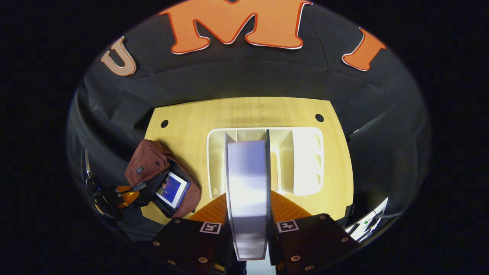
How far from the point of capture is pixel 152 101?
1.766 ft

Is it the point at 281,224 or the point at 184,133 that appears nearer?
the point at 281,224

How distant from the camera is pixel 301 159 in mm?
335

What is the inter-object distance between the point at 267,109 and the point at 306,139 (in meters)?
0.308

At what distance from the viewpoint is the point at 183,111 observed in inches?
24.27

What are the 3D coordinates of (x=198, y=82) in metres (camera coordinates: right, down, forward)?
(-0.205, -0.292, 0.458)

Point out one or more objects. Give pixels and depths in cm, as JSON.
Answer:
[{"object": "cream bookshelf", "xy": [301, 160], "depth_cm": 33.4}, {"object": "schoolbag", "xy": [147, 164], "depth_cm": 43.1}, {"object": "grey-covered book", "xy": [248, 191], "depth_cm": 10.4}, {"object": "blue cover", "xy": [171, 189], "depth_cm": 41.4}]

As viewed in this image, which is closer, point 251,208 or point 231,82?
point 251,208

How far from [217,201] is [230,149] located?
65 mm

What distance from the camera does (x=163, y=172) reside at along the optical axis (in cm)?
40.0

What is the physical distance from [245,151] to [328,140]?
594mm

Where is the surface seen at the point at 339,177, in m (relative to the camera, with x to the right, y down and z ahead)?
(0.465, 0.206, 0.447)

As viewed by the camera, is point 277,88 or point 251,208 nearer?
point 251,208

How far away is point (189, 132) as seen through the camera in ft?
1.857

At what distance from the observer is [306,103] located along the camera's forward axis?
2.000 feet

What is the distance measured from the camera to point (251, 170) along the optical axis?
110mm

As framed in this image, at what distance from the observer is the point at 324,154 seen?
0.497m

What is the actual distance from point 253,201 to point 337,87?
2.224 ft
